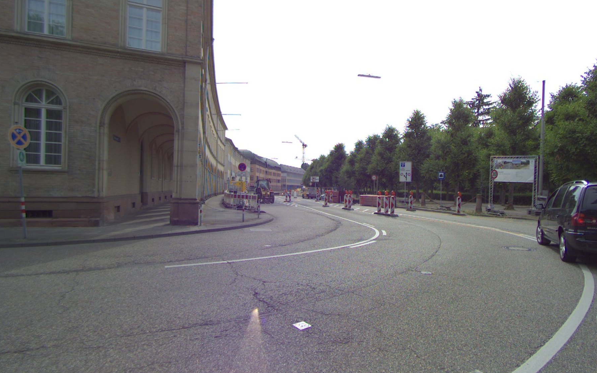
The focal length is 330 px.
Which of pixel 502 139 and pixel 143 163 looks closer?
pixel 143 163

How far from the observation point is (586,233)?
652cm

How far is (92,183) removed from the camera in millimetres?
11237

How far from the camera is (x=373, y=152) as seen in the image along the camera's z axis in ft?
157

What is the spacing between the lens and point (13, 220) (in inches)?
409

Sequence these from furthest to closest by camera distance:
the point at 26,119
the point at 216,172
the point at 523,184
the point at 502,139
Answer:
the point at 216,172
the point at 523,184
the point at 502,139
the point at 26,119

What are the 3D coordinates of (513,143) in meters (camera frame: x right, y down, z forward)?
(17.55, -3.34, 26.99)

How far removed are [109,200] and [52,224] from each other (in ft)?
6.86

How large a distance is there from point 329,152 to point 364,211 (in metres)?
54.5

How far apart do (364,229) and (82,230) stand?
9.35 meters

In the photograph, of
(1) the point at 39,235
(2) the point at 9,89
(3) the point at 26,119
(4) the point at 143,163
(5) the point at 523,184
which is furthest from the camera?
(5) the point at 523,184

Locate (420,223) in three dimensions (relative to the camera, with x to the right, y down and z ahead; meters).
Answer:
(5.45, 1.59, 14.75)

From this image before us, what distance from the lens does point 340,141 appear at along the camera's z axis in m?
75.6

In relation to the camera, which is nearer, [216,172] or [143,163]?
[143,163]

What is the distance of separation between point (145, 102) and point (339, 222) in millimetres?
10070

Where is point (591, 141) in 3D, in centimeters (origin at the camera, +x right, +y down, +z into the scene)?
(1749, -258, 1981)

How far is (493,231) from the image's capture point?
12.4m

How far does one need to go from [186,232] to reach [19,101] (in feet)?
22.6

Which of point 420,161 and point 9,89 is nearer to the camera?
point 9,89

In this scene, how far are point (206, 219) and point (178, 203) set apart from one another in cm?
170

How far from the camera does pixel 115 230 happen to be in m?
9.89

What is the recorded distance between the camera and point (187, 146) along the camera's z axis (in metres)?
12.2

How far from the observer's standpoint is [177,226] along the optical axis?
11.1 metres
